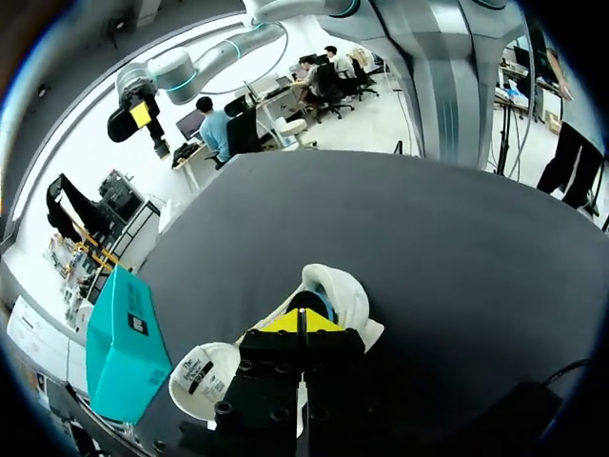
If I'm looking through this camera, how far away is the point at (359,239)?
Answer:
approximately 0.31 m
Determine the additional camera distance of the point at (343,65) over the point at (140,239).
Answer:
approximately 0.48 m
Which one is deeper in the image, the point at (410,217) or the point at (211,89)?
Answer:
the point at (211,89)
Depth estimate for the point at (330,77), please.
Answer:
approximately 2.50 m
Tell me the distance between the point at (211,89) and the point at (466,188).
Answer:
approximately 3.45 m
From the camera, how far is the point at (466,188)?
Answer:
approximately 0.27 m
